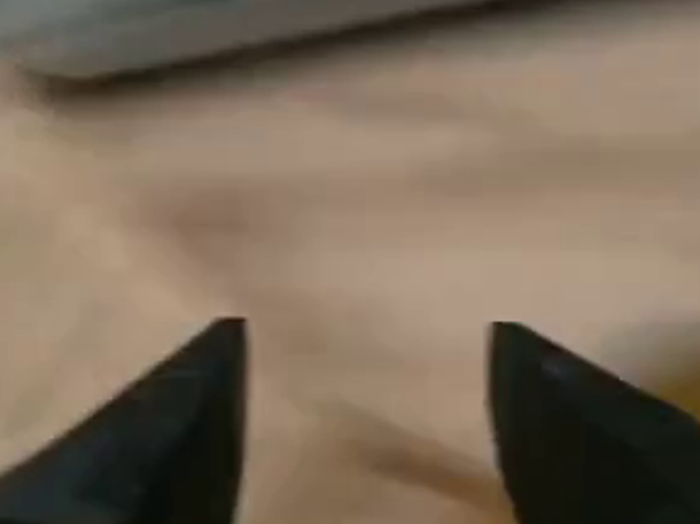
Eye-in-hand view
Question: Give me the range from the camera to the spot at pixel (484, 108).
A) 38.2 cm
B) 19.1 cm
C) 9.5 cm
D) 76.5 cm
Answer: A

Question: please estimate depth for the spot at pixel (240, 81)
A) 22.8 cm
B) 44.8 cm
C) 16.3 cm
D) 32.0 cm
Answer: B

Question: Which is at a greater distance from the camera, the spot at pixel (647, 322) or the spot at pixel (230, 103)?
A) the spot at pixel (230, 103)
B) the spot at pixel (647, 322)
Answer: A

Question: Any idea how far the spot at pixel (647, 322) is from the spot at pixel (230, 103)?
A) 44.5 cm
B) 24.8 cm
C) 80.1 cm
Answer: B

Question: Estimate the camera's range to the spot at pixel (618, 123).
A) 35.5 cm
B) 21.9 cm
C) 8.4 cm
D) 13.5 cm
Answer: A

